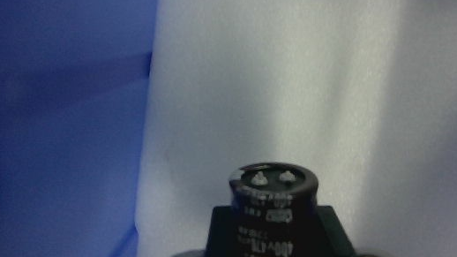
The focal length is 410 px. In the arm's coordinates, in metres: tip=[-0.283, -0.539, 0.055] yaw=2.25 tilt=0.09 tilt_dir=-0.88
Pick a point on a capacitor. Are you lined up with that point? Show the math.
Capacitor: pixel (273, 194)
Going straight down, the gripper lands at: (272, 231)
Offset right in the picture: about 0.001 m
Offset up in the picture: about 0.021 m
Picture right, in the arm's axes = (cos(yaw), sin(yaw)) = (cos(2.25), sin(2.25)) = (-0.628, 0.778)
Picture up, in the arm's axes = (-sin(yaw), cos(yaw)) = (-0.778, -0.628)
Move = offset right * picture right + offset up * picture up = 0.001 * (-0.628, 0.778) + 0.021 * (-0.778, -0.628) = (-0.017, -0.012) m
Target = tip + move = (-0.283, -0.539) + (-0.017, -0.012) = (-0.300, -0.551) m
Length of the move = sqrt((-0.017)^2 + (-0.012)^2) = 0.021 m
Lined up (within 0.02 m)? 0.021 >= 0.02, so no
